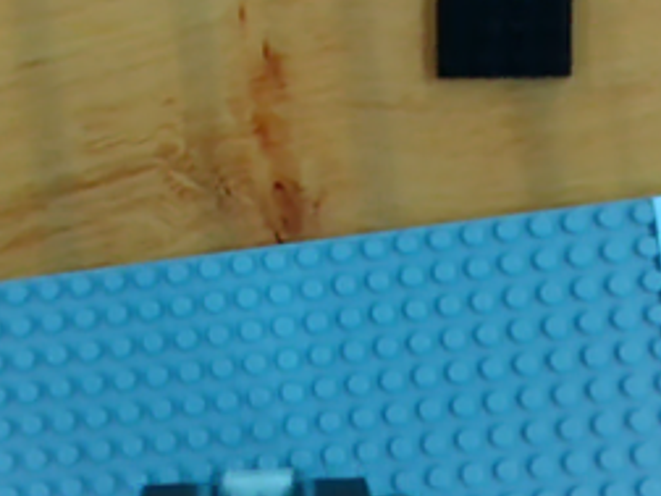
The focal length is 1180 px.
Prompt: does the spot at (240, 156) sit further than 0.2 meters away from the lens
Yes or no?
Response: Yes.

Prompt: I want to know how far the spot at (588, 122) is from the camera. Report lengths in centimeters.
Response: 28.9 centimeters.

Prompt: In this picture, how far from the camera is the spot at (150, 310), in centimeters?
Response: 28.8 centimeters.

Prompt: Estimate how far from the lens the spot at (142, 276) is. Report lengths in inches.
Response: 11.4 inches.

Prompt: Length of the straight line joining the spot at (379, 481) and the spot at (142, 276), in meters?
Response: 0.075 meters.

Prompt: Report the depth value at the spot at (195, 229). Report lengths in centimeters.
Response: 29.0 centimeters.

